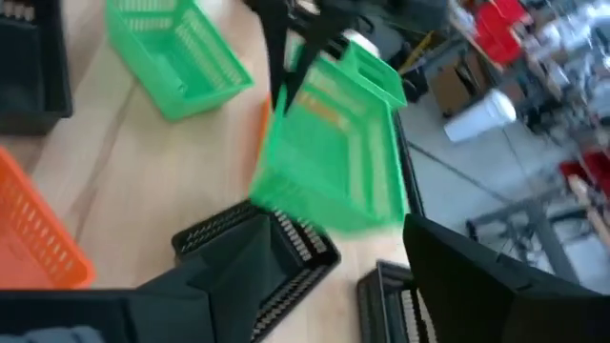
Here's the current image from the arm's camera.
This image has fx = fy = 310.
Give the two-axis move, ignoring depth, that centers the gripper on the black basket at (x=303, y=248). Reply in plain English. In the plane at right angles to the fingers, the tool must move to align with the black basket at (x=303, y=248) by 14 mm left and 155 mm down.
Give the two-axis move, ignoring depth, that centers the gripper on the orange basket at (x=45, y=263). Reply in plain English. In the plane at right angles to the fingers, the tool must move to align with the orange basket at (x=45, y=263) by 200 mm left and 83 mm down.
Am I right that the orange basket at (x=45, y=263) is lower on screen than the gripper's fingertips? Yes.
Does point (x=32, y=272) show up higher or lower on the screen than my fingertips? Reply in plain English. In the image, point (x=32, y=272) appears lower than the fingertips.
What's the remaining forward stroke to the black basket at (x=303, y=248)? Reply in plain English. The gripper's remaining advance to be level with the black basket at (x=303, y=248) is 216 mm.
